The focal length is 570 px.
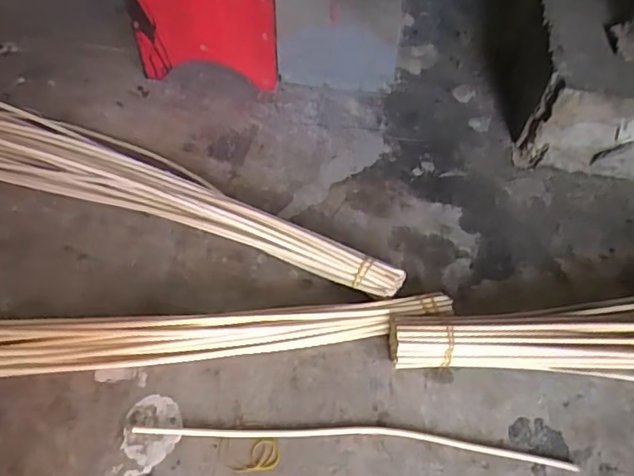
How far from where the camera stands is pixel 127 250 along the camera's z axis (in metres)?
0.735

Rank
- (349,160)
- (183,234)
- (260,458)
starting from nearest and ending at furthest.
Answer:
(260,458), (183,234), (349,160)

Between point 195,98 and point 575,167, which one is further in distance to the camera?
point 195,98

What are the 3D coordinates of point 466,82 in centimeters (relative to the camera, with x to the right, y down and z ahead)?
(24.2, -25.1, 94.0)

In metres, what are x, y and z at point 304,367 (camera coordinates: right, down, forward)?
(-0.014, 0.146, 0.638)

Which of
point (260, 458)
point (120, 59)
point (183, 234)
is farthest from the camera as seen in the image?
point (120, 59)

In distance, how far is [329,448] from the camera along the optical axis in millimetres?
581

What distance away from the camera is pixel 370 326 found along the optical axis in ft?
2.109

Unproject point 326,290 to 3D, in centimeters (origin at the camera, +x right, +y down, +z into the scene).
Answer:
(1.1, 6.4, 68.7)

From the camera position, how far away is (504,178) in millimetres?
814

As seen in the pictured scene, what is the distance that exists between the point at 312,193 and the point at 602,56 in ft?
1.404

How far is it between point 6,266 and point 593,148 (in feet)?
2.575

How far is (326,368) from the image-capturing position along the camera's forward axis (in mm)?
639

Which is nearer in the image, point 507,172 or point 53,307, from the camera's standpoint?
point 53,307

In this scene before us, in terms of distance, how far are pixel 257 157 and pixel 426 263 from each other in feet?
0.968

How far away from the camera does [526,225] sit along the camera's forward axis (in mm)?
766

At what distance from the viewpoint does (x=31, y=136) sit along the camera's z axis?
79.4 centimetres

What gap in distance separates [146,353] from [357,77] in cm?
54.3

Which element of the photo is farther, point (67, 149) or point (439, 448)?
point (67, 149)

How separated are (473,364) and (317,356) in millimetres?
172

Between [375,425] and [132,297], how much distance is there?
0.336 m

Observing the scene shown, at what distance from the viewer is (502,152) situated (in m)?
0.842

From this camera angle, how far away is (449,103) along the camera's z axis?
0.914 metres
